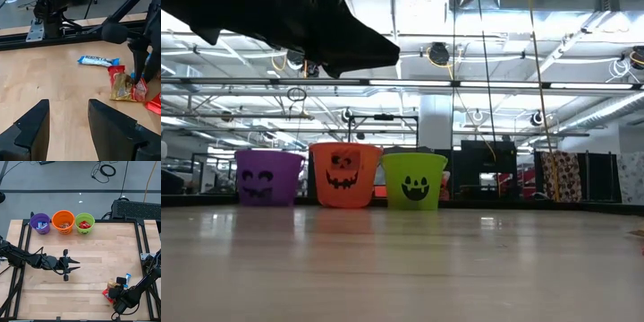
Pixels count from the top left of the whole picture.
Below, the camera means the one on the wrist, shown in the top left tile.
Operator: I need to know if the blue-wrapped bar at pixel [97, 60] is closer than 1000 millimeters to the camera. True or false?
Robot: true
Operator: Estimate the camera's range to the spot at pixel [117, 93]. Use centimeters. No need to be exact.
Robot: about 38 centimeters
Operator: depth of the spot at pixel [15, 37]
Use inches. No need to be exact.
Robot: about 23 inches
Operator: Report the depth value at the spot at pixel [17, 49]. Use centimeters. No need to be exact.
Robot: about 56 centimeters
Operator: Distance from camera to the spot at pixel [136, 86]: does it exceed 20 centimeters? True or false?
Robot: true
